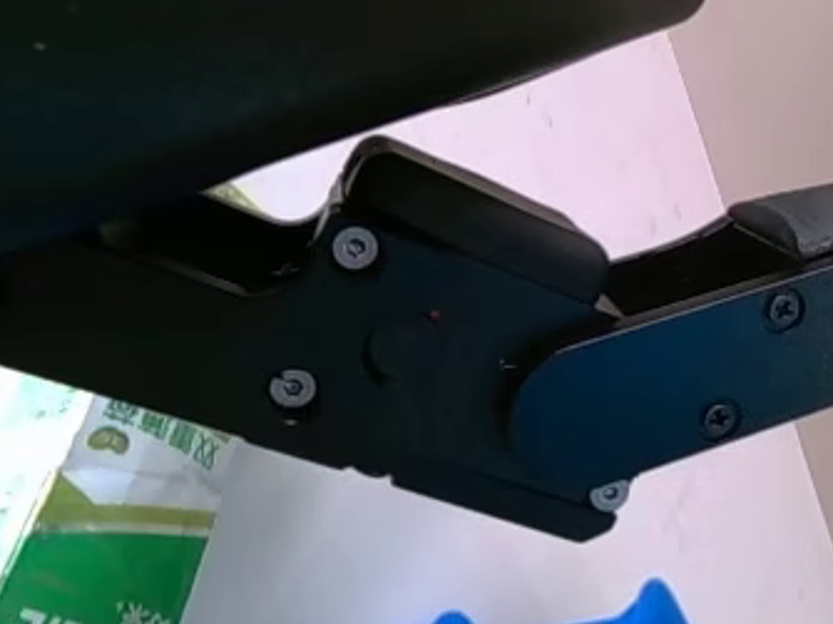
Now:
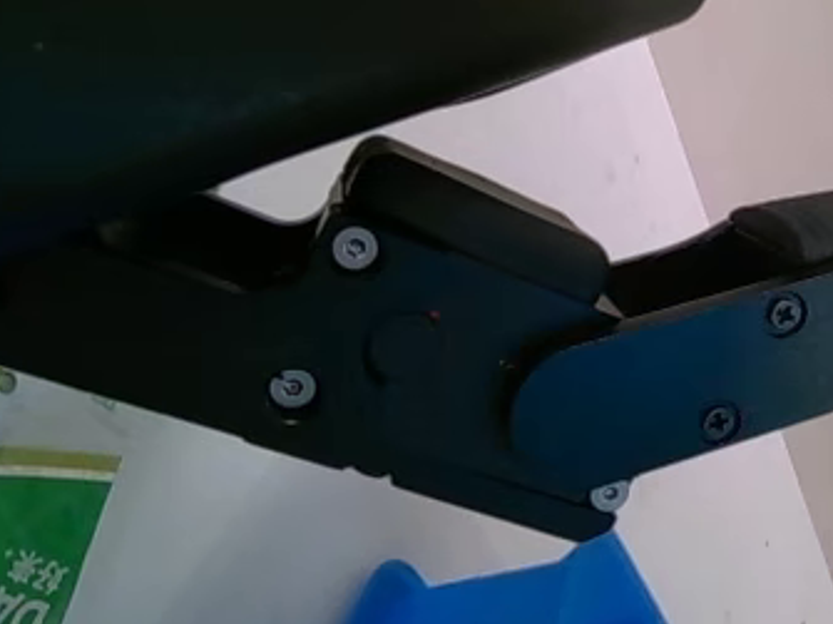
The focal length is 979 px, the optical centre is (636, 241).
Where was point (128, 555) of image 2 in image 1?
[210, 605]
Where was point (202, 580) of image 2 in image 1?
out of view
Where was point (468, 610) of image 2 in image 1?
out of view
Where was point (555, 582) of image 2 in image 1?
out of view
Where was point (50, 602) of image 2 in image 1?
out of view
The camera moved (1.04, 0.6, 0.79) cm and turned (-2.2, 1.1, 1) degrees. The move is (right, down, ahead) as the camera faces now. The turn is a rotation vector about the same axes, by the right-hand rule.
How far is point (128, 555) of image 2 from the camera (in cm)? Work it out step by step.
Match in image 1: (210, 605)
Lens distortion: small
Corrected for the turn = (210, 605) rotated by (2.2, -1.1, -1) degrees = (200, 573)
Shift in x = 200 - 128 = 72 px
Pixels from centre = 200 - 636 = -436 px
Depth = (focal length * move right - pixels from centre * move ahead) / shift = (979 * 1.04 - (-436) * 0.79) / 72 = (1018.16 - (-344.44)) / 72 = 1362.6 / 72 = 18.9 cm
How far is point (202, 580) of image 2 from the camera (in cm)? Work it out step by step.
Match in image 1: out of view, so can't triangulate
Estimated depth ~ 20.3 cm
